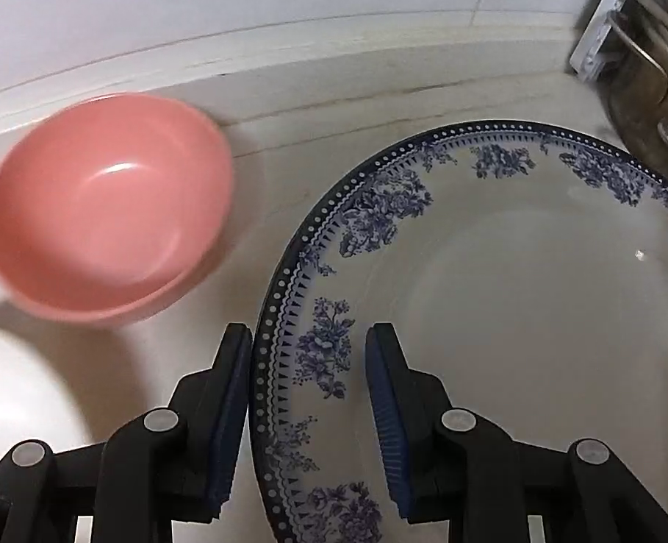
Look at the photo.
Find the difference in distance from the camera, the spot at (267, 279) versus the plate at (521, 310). 65mm
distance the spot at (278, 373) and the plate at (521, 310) 100mm
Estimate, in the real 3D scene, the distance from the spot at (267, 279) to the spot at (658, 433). 197mm
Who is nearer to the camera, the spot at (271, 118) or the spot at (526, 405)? the spot at (526, 405)
